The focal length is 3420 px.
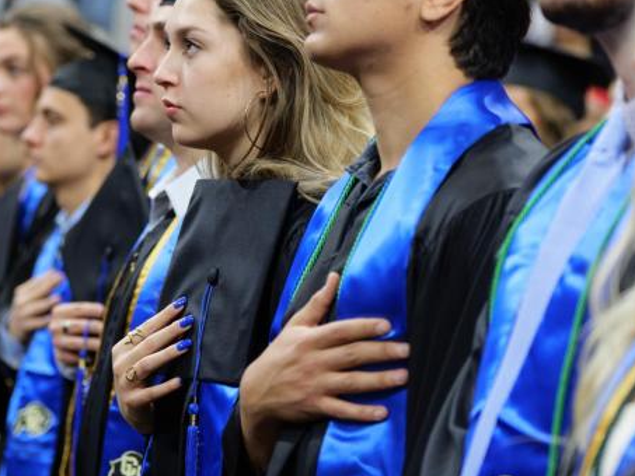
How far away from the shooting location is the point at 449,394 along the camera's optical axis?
5699mm

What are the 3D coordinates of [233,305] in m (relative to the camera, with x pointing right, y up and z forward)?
(-0.18, -0.15, 7.42)

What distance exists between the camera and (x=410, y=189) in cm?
630

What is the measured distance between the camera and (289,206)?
752 cm

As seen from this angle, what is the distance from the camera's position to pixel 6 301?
11.1 m

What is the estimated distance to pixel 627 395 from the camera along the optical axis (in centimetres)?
447

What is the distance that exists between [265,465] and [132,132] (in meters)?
3.62

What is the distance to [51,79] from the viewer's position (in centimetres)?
1089

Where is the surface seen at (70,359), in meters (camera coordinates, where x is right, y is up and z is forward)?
(-0.68, -0.34, 9.48)

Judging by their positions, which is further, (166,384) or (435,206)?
(166,384)

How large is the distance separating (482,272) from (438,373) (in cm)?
20

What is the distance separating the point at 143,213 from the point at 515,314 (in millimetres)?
4332

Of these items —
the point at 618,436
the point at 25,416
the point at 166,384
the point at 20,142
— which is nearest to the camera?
the point at 618,436

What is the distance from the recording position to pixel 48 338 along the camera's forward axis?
999 cm

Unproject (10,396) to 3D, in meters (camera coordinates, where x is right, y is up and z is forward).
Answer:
(-0.99, -0.52, 11.08)

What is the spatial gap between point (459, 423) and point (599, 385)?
3.20 feet

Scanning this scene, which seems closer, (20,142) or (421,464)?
(421,464)

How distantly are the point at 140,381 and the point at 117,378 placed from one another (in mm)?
240

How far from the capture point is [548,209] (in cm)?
560

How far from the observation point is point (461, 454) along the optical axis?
215 inches

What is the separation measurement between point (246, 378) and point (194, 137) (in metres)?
1.30

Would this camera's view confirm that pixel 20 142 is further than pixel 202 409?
Yes

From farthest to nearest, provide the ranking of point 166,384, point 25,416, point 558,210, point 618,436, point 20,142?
point 20,142, point 25,416, point 166,384, point 558,210, point 618,436
